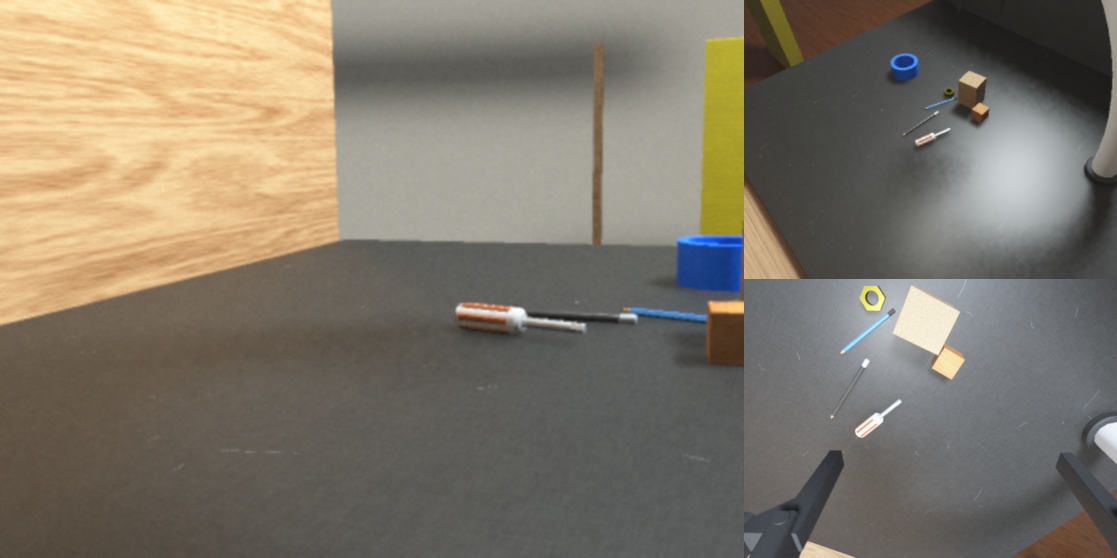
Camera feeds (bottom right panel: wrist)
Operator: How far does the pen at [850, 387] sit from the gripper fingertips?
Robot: Looks like 36.4 centimeters.
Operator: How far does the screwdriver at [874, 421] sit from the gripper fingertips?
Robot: Looks like 36.2 centimeters.
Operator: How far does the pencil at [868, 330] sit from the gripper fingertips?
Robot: Looks like 33.6 centimeters.
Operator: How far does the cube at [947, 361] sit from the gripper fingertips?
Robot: Looks like 29.3 centimeters.
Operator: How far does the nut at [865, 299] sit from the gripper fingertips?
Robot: Looks like 33.0 centimeters.
